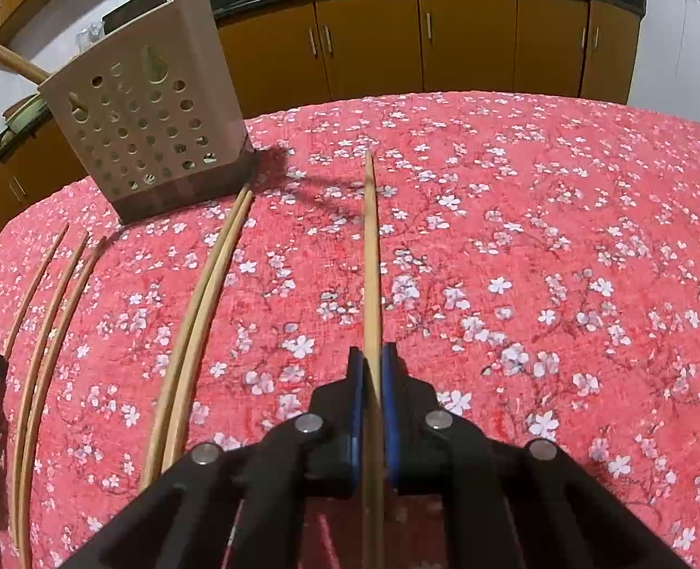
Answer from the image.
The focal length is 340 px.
- Range to pixel (582, 121)? Report lengths in mm. Reply in plain English.
- Close to 243 millimetres.
- I need the actual distance from pixel (299, 237) to pixel (352, 79), not the on-screen one. Report lengths in mm. Reply in plain English.
- Roughly 1239 millimetres in a straight line.
- What's the camera depth reading for pixel (299, 237)? Report lengths in mm. Reply in plain English.
- Close to 186 millimetres.
- For this image, determine the depth of pixel (352, 409). Report lengths in mm. Reply in plain English.
- Pixel (352, 409) sits about 87 millimetres away.
- Pixel (414, 279) and pixel (352, 409): distance? Report lengths in mm. Reply in plain English.
- They're about 83 millimetres apart.
